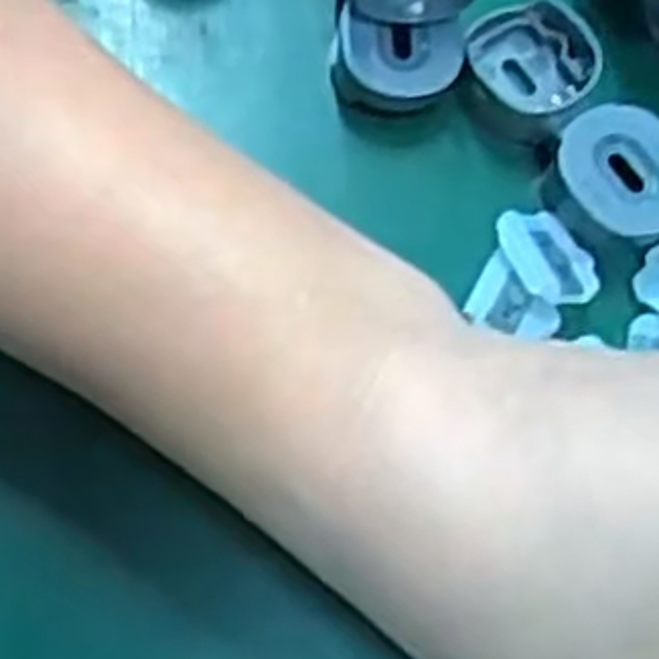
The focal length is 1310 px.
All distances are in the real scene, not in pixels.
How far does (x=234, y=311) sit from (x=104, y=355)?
2.2 cm

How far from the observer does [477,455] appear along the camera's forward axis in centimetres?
19.1

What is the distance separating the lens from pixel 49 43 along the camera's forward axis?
8.51 inches

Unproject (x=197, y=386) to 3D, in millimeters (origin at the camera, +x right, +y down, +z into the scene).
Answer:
(-20, 9, 199)

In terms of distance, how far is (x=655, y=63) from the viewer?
0.295 meters

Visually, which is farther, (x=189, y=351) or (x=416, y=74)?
(x=416, y=74)

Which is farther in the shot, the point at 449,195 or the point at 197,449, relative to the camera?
the point at 449,195

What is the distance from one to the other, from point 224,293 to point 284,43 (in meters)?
0.101

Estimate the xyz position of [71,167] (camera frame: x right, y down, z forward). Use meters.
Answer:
(-0.040, -0.025, 0.202)

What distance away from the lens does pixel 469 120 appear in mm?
280

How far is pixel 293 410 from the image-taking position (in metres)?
0.197

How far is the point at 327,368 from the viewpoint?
0.656 feet

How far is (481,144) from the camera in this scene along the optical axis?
0.926ft

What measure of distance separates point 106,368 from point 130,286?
0.015 meters

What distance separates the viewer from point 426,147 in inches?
11.17

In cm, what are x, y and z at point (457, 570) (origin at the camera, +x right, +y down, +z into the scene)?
(1.8, 3.4, 19.0)

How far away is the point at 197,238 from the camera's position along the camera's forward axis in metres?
0.202

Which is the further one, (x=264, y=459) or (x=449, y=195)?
(x=449, y=195)

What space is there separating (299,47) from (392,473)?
12.3cm

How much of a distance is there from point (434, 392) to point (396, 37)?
0.329 ft

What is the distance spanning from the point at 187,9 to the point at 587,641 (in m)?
0.166
